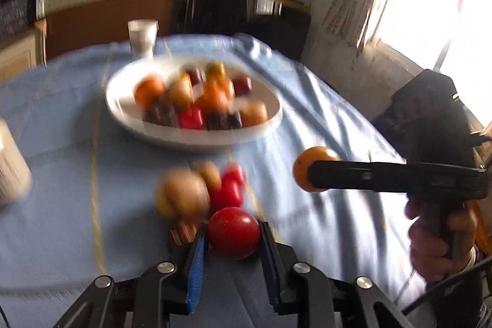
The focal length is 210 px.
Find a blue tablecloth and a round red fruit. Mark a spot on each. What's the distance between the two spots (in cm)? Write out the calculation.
Blue tablecloth: at (59, 225), depth ≈ 14.4 cm
Round red fruit: at (233, 232), depth ≈ 10.6 cm
Difference in the image plane ≈ 16.6 cm
Depth difference = 14.4 - 10.6 = 3.8 cm
Straight-line distance = sqrt(difference in the image plane^2 + depth difference^2) = sqrt(16.6^2 + 3.8^2) = 17.0 cm
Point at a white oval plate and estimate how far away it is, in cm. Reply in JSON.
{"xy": [123, 102], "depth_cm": 25.1}
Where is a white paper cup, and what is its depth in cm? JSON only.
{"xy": [141, 37], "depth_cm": 36.5}
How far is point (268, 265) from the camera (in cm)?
8.9
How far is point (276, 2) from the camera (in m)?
1.09
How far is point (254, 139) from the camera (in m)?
0.28
